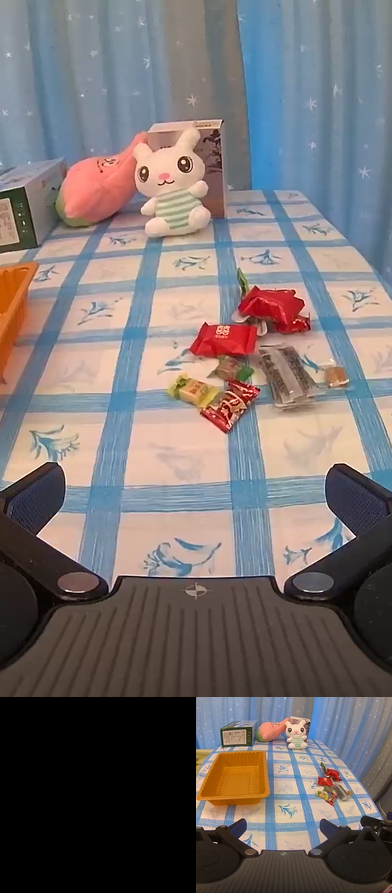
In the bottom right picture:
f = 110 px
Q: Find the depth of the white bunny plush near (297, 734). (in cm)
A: ~59.7 centimetres
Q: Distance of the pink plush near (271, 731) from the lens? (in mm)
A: ~618 millimetres
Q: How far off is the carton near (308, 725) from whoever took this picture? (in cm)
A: ~62.7 centimetres
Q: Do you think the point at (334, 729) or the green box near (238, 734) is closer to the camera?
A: The green box near (238, 734)
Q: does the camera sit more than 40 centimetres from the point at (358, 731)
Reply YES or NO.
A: YES
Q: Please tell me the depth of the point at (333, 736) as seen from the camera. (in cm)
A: ~85.0 centimetres
